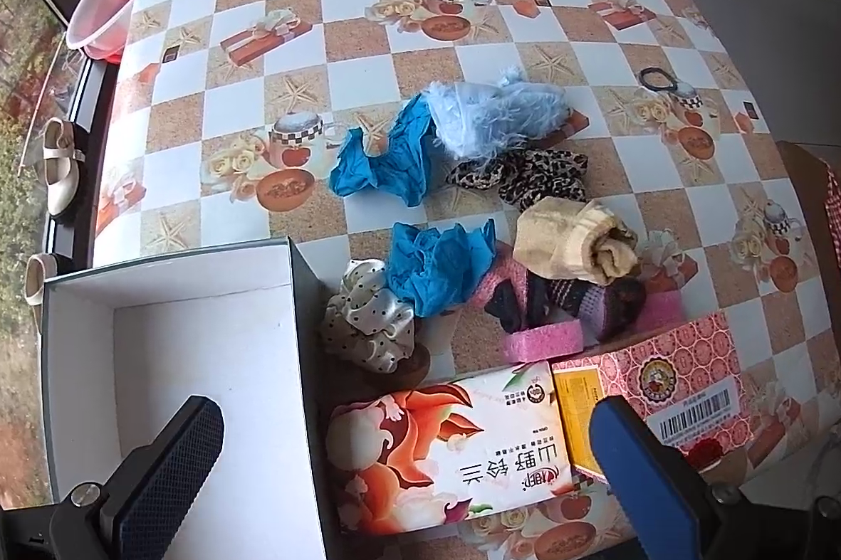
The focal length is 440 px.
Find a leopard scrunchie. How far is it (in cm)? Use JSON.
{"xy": [523, 175], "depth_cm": 35.1}
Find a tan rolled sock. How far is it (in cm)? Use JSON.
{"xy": [573, 242], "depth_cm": 26.1}
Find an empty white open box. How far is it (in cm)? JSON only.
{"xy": [203, 381], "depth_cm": 32.5}
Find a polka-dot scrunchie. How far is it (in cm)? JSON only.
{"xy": [370, 321], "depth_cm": 28.8}
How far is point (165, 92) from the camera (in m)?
0.398
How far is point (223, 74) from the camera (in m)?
0.403
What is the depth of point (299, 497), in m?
0.303
